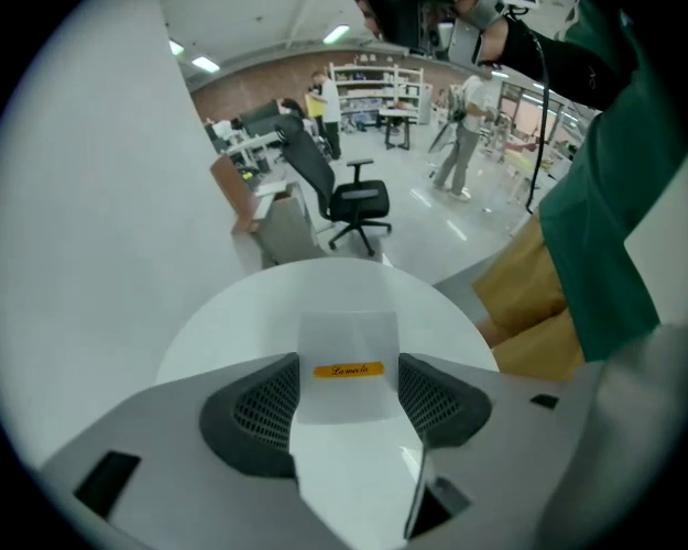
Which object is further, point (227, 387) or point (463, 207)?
point (463, 207)

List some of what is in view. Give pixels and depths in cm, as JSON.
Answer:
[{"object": "white table", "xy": [240, 325], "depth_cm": 16.9}, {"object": "white makeup box", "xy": [347, 338], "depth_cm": 9.5}]

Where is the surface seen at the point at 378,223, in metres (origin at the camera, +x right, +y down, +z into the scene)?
(0.331, -0.499, 1.555)

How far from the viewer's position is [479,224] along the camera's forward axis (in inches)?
62.89

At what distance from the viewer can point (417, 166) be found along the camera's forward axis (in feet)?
7.922

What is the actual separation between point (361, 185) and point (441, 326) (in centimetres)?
146.5

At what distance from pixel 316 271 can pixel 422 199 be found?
2.197 m

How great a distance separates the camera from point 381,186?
51.26 inches

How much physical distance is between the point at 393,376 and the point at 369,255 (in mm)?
1424

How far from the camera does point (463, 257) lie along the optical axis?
1384 millimetres

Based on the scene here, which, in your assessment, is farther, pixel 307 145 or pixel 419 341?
pixel 307 145

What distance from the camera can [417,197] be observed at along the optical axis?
75.47 inches

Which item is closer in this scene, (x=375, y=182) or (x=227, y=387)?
(x=227, y=387)

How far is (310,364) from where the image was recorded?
0.294 ft

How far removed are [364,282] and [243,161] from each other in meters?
3.436

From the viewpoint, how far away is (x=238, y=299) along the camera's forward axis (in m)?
0.187

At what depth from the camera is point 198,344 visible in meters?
0.160

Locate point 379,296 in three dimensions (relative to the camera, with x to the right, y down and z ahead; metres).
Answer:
(0.036, 0.022, 0.166)
